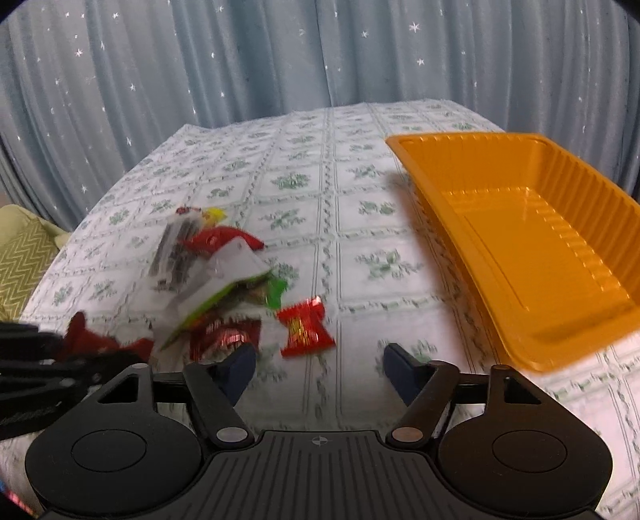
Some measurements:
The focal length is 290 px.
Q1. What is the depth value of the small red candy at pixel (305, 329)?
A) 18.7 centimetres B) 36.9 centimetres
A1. A

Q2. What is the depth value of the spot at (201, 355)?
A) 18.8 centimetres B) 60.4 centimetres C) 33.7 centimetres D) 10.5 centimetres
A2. A

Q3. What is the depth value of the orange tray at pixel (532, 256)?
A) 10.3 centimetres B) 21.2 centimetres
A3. B

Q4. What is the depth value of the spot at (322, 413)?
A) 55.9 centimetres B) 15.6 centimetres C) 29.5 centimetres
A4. B

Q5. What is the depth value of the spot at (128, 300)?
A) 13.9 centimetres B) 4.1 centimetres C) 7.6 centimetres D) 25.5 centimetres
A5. D

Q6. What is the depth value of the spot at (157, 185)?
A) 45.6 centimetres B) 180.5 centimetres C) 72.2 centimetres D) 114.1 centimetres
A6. A

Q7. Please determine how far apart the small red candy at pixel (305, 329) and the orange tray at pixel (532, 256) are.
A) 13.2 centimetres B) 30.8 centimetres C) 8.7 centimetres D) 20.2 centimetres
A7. D

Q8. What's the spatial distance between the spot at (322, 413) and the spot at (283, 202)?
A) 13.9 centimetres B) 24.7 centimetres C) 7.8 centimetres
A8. B

